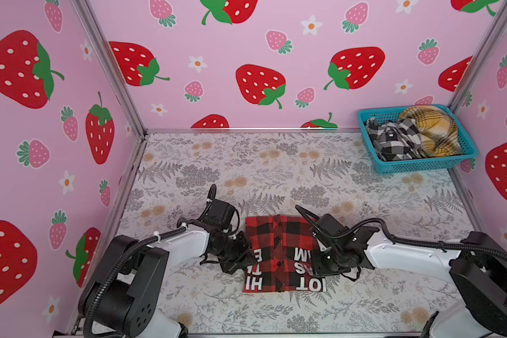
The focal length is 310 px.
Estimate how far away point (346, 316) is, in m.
0.814
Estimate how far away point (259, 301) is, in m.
0.836
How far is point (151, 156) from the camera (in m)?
1.156
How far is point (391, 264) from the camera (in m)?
0.591
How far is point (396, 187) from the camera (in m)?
1.067
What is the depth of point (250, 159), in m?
1.148
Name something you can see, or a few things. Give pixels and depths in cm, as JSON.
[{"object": "black white plaid shirt", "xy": [399, 140], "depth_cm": 107.4}, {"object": "teal plastic basket", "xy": [468, 151], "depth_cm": 106.3}, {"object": "yellow plaid shirt", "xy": [437, 133], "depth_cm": 108.4}]
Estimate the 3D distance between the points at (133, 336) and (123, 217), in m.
0.622
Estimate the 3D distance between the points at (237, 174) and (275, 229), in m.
0.278
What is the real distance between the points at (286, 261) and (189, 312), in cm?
28.4
